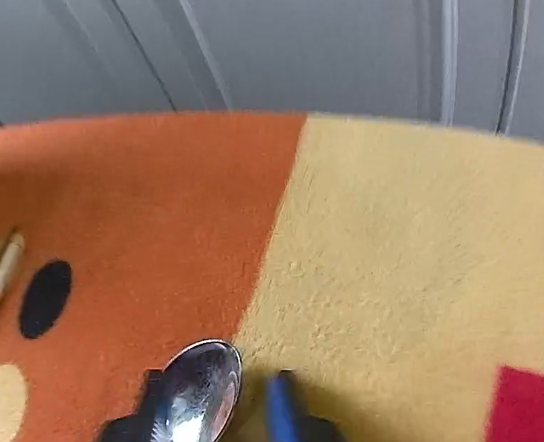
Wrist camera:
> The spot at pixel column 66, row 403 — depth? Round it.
14 cm.
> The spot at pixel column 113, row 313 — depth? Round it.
15 cm.
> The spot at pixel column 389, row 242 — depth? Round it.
15 cm.
